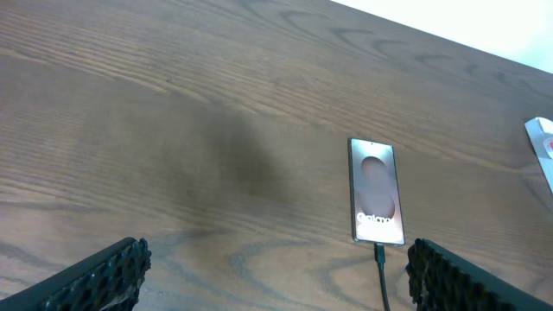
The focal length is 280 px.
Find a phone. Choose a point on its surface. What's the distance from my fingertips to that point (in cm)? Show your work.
Where the fingertips would meet: pixel (275, 255), depth: about 9.5 cm
Phone: pixel (377, 223), depth: about 39.6 cm
Ahead = object depth - fingertip depth = 39.6 - 9.5 = 30.1 cm
Right of the fingertips: about 14.0 cm
Down from the fingertips: about 6.1 cm
Straight-line distance = sqrt(ahead^2 + right^2 + down^2) = sqrt(30.1^2 + 14.0^2 + 6.1^2) = 33.8 cm
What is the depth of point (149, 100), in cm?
39.8
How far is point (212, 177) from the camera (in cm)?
37.3
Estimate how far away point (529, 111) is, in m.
0.626
